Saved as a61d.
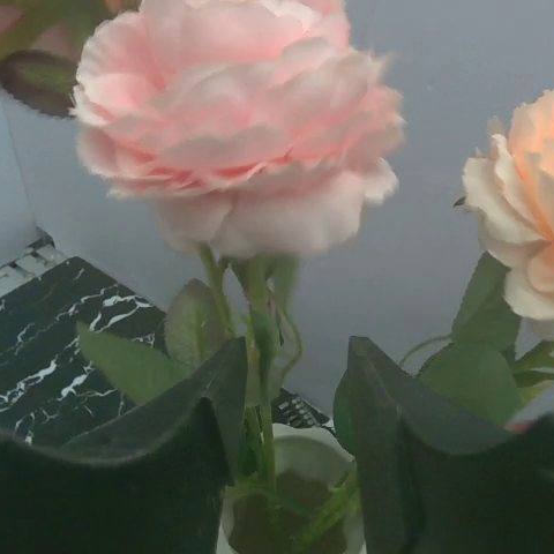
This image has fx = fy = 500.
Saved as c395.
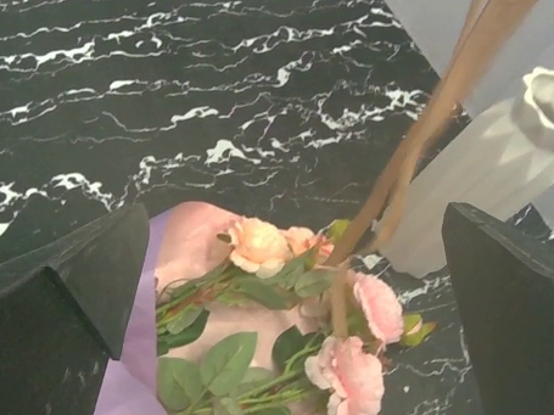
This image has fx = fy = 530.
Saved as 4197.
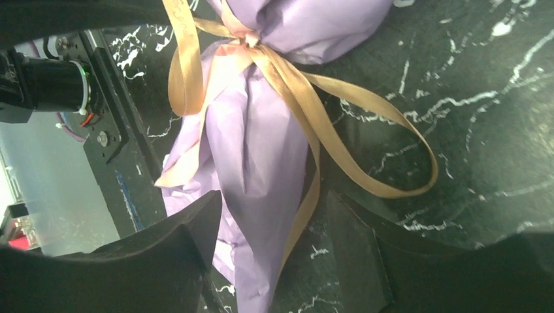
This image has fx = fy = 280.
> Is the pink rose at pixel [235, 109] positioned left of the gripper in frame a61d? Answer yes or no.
yes
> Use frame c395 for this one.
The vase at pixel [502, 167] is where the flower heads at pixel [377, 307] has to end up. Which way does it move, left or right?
right
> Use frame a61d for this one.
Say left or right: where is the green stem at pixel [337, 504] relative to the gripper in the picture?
right
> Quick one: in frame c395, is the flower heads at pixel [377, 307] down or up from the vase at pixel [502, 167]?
down
